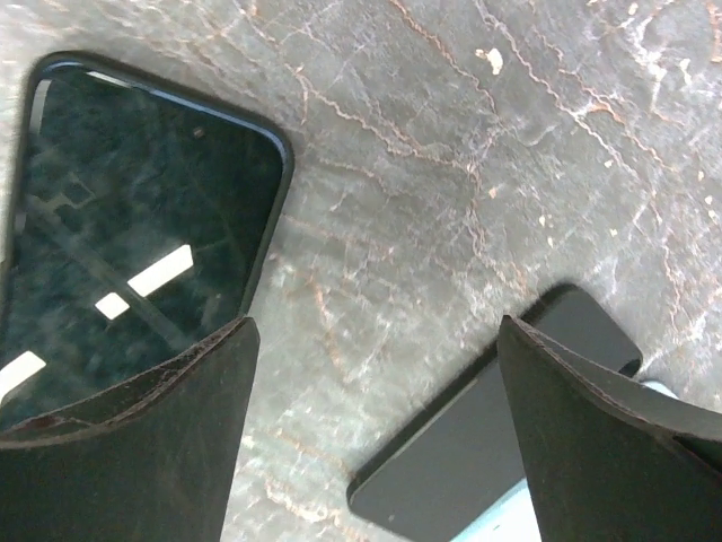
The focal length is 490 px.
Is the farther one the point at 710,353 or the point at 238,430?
the point at 710,353

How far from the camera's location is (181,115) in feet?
0.48

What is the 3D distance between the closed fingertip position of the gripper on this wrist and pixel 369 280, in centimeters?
4.2

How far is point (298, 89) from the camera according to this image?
155 mm

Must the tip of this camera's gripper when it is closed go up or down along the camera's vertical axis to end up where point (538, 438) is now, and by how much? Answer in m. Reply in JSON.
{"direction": "down", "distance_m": 0.021}

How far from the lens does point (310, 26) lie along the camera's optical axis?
0.486 ft

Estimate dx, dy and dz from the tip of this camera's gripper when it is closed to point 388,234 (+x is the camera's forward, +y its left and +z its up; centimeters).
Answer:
(3.2, -0.5, 3.2)

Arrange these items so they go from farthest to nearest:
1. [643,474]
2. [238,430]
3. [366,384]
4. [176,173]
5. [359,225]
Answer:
1. [366,384]
2. [359,225]
3. [176,173]
4. [238,430]
5. [643,474]

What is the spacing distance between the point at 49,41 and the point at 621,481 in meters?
0.17

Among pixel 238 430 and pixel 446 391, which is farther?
pixel 446 391

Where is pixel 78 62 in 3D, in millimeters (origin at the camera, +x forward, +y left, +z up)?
(138, 78, 58)

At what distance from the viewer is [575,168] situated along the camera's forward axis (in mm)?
183

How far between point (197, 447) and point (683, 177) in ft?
0.67

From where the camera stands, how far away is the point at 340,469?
229 mm

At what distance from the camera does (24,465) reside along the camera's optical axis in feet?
0.18

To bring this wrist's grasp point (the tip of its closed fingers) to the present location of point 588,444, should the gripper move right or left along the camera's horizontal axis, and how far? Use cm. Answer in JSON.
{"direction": "right", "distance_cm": 3.6}

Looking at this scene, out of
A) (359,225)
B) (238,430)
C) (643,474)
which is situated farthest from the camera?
(359,225)

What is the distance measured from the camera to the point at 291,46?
0.15m

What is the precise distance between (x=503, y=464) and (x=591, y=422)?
0.568 feet

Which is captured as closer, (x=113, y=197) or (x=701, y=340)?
(x=113, y=197)

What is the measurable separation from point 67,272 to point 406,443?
152mm

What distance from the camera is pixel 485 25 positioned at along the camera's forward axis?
0.16 meters

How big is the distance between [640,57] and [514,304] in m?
0.10

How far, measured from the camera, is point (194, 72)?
0.488 feet

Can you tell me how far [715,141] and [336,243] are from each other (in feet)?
0.52

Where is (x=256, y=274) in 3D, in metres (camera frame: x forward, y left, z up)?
(0.177, 0.037, -0.001)

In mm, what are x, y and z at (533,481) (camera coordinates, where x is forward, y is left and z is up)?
(117, -42, -52)
